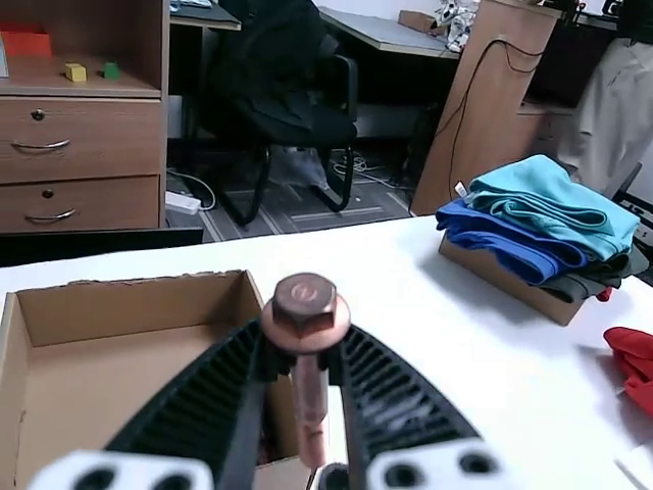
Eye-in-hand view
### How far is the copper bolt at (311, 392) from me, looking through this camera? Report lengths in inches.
5.0 inches.

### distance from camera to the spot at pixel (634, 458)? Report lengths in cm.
32.7 centimetres.

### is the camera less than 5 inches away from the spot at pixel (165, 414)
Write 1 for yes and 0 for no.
1

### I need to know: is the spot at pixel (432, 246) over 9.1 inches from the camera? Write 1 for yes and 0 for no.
1

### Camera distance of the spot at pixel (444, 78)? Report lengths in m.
1.867 metres.

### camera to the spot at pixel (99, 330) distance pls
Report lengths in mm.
302 millimetres.

